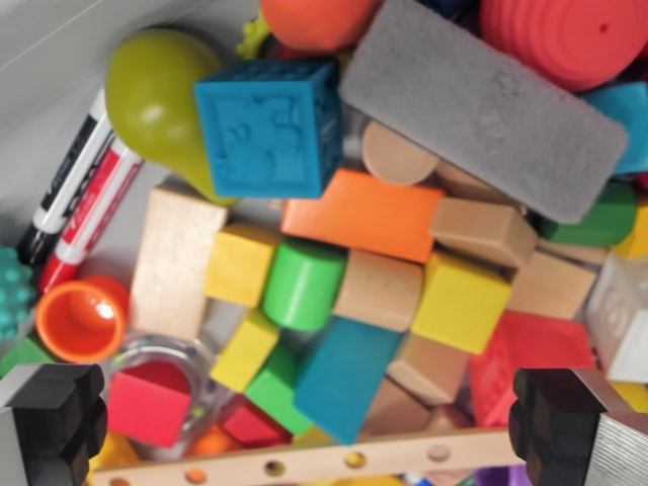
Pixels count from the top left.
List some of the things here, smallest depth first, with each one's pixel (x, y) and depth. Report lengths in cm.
- gray felt eraser: [414, 72]; 22.8 cm
- blue square toy block: [271, 128]; 22.9 cm
- green pear toy: [152, 76]; 23.7 cm
- yellow wooden block: [463, 302]; 29.2 cm
- red marker: [118, 165]; 29.4 cm
- green cylinder block: [306, 278]; 29.5 cm
- yellow wooden block: [241, 257]; 29.7 cm
- yellow wooden block: [256, 336]; 29.8 cm
- orange rectangular block: [361, 211]; 29.8 cm
- wooden strip with holes: [466, 448]; 30.1 cm
- orange rectangular block: [550, 286]; 30.6 cm
- blue square toy block: [340, 377]; 31.1 cm
- orange rectangular block: [432, 372]; 32.6 cm
- orange plastic cup: [84, 320]; 33.2 cm
- orange rectangular block: [392, 410]; 33.6 cm
- yellow wooden block: [116, 452]; 33.7 cm

